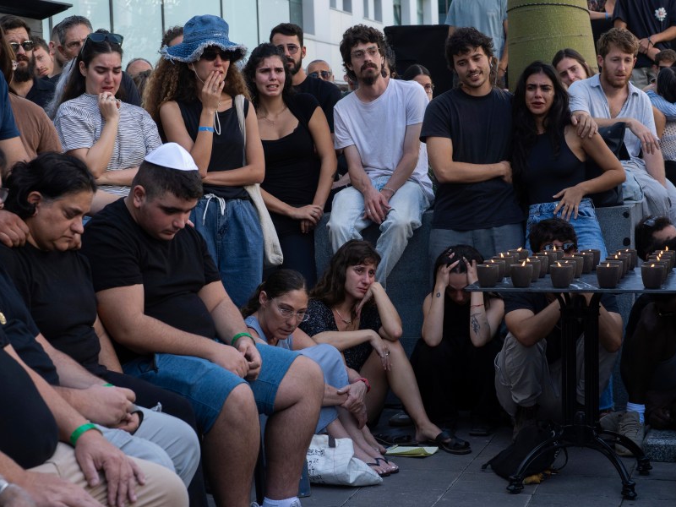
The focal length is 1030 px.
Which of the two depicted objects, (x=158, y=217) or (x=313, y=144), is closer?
(x=158, y=217)

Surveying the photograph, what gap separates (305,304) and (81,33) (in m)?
2.90

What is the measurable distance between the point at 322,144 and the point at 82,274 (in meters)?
2.98

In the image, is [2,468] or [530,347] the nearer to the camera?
[2,468]

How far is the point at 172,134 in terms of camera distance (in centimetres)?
584

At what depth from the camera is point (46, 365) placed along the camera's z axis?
3447 millimetres

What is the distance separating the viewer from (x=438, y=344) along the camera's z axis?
6.06m

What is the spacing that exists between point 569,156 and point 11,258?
358 centimetres

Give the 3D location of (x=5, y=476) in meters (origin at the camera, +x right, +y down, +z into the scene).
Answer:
(-0.90, 0.61, 2.80)

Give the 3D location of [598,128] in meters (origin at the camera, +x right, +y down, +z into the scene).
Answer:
(1.66, -0.80, 6.62)

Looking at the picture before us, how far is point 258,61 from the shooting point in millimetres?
6545

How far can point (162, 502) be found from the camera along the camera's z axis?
3.30 metres

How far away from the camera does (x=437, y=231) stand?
250 inches

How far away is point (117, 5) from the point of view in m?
16.0

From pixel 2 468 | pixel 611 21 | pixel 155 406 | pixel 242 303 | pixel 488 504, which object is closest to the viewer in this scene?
pixel 2 468

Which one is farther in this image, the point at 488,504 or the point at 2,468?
the point at 488,504

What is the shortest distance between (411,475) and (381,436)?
2.34 ft

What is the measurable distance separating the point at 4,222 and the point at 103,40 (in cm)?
195

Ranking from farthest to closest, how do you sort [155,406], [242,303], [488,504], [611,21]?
[611,21] → [242,303] → [488,504] → [155,406]

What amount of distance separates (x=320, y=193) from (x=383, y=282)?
0.70 metres

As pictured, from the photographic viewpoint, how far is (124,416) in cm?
354

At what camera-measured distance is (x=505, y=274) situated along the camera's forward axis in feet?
16.3

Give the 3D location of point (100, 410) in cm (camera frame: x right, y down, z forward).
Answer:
(-80, 53, 348)
